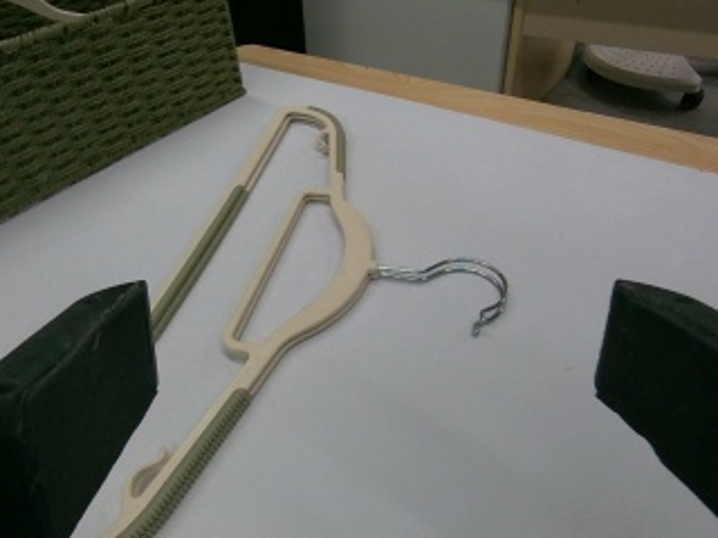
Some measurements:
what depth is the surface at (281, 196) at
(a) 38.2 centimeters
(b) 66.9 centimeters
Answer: a
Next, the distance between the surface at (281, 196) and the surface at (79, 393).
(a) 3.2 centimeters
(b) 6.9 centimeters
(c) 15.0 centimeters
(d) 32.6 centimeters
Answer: d
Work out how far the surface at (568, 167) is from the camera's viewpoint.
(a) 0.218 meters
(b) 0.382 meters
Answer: b
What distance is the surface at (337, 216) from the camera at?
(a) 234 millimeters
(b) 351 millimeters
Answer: b
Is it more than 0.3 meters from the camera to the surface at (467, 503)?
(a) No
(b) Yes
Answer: a
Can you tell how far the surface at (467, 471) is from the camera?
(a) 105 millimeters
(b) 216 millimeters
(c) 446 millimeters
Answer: b
